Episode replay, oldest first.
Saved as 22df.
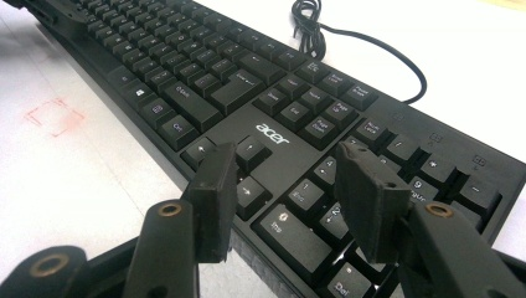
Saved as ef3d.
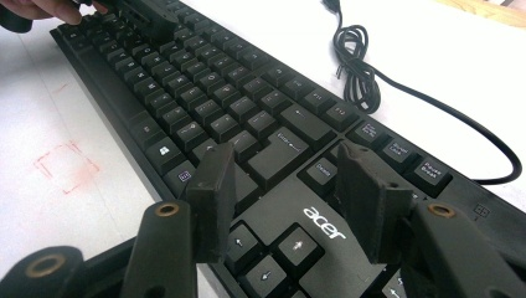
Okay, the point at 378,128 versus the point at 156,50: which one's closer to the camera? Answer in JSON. {"estimate": "point at 378,128"}
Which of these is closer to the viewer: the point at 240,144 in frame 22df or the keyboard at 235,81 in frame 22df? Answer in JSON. {"estimate": "point at 240,144 in frame 22df"}
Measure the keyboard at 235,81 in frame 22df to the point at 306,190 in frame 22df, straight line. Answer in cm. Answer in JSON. {"estimate_cm": 9.4}
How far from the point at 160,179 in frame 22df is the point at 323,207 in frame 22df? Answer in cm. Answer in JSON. {"estimate_cm": 9.8}
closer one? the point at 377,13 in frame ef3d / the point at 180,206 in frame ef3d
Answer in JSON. {"estimate": "point at 180,206 in frame ef3d"}
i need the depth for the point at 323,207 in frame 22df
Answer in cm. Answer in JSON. {"estimate_cm": 13.0}
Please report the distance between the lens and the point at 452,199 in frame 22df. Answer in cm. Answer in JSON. {"estimate_cm": 13.0}
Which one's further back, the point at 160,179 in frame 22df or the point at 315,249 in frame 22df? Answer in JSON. {"estimate": "point at 160,179 in frame 22df"}
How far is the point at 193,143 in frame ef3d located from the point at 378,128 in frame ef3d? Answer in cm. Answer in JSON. {"estimate_cm": 11.1}
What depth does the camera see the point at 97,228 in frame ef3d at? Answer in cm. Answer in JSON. {"estimate_cm": 15.2}
